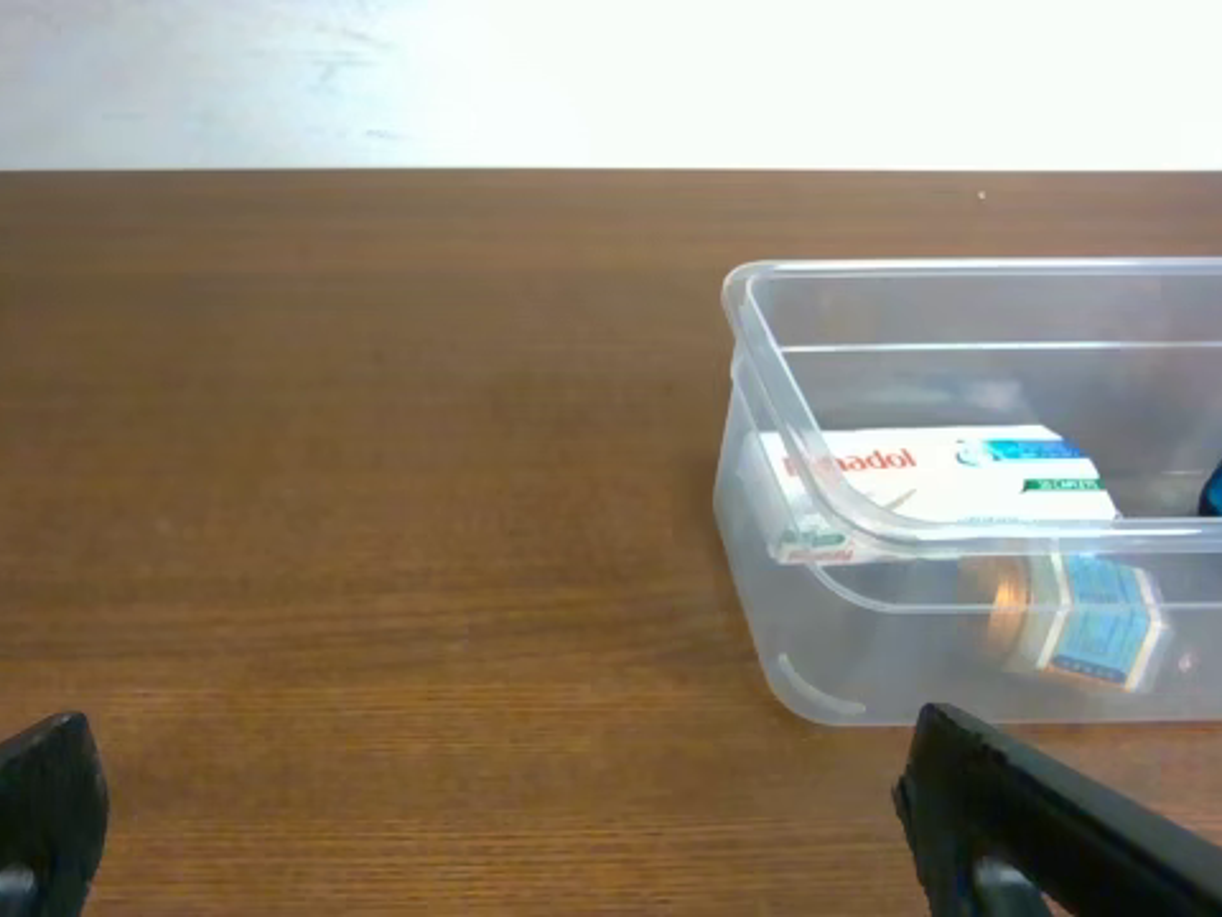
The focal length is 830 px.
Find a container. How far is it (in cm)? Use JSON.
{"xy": [1134, 355], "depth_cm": 31.1}
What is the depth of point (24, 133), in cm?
57.3
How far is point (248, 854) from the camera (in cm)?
22.8
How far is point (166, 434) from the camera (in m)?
0.36
